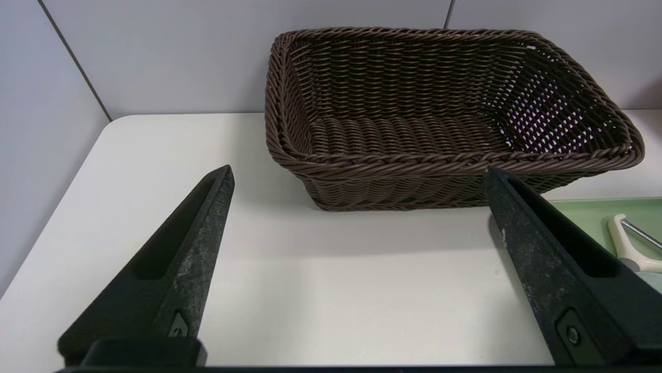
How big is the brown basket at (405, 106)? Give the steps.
True size: about 29.3 cm
Edge pixels: (266, 119), (626, 116)
Apparent size = sqrt((626 - 266)^2 + (119 - 116)^2) = 360 px
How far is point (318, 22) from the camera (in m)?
0.347
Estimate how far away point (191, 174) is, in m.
0.358
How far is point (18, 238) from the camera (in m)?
0.287
